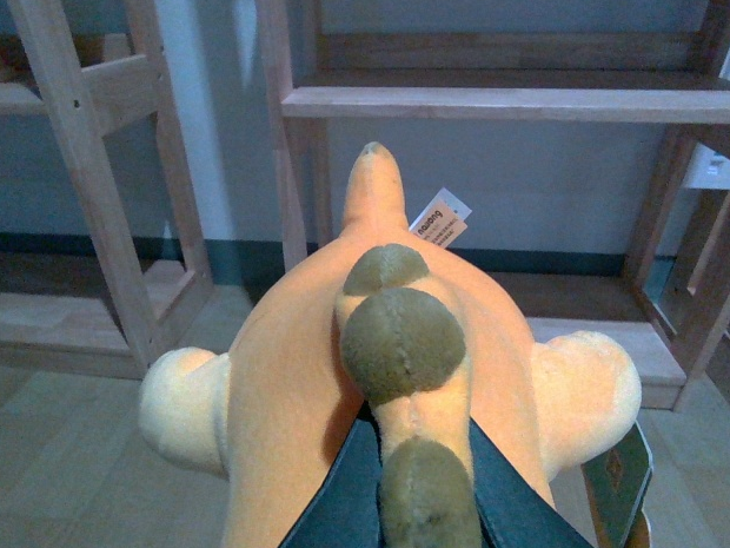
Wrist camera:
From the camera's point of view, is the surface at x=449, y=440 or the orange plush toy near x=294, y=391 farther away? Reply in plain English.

I think the orange plush toy near x=294, y=391.

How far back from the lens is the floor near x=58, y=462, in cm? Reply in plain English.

It's 70.8 cm away.

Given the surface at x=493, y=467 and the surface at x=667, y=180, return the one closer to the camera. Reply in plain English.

The surface at x=493, y=467, it seems.

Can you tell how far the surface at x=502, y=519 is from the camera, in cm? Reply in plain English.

It's 6.1 cm away.

